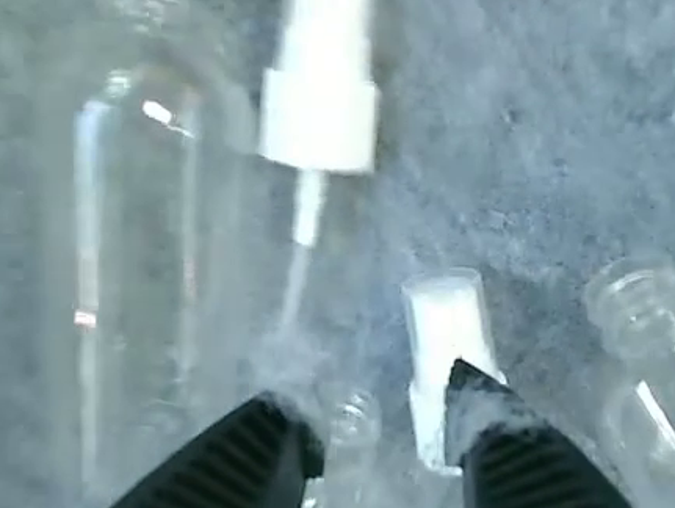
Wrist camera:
Order pixel (196, 452) and pixel (61, 449) by distance to the camera: which is closest?
Answer: Pixel (196, 452).
Is pixel (393, 32) farther from the camera than pixel (202, 317), or is it the other way around?
Answer: Pixel (202, 317).
How far from pixel (393, 32) is pixel (448, 362)? [metres] A rough figure will do.
Answer: 0.07 m.
